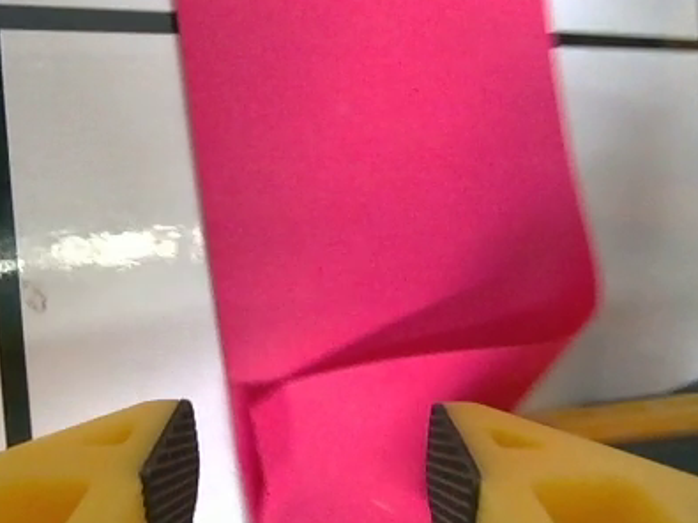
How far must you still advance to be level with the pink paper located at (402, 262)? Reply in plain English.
5.7 centimetres forward.
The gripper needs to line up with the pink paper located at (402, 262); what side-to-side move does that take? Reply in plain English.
Looks like 1.9 centimetres to the right.
